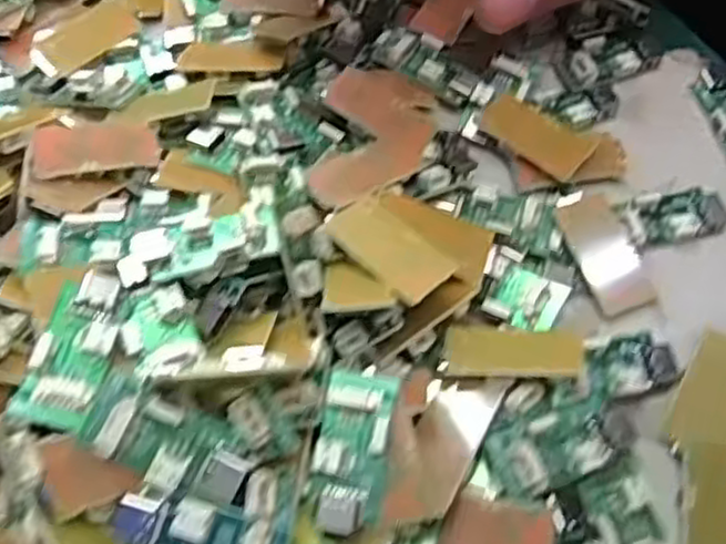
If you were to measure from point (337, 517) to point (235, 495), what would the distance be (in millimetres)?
21

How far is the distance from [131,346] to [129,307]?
1.1 cm

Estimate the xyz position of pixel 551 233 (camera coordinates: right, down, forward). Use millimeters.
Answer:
(48, -10, 202)

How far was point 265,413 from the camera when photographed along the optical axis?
0.538 feet

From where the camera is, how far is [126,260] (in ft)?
0.579

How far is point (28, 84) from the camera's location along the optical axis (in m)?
0.229

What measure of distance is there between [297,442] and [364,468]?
0.015 m

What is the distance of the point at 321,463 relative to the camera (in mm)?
164

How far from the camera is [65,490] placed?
157 mm

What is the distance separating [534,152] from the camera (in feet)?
0.697

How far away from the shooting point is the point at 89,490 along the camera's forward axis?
157 mm

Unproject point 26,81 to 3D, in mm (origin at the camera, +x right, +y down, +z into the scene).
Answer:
(-99, -56, 230)

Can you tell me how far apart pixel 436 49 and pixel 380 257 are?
0.081m

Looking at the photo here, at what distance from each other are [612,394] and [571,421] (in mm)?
12

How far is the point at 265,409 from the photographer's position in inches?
6.48

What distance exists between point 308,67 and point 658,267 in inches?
4.41

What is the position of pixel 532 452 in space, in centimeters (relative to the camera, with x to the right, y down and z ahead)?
(3.6, 3.8, 17.3)

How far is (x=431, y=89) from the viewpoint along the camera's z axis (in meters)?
0.228
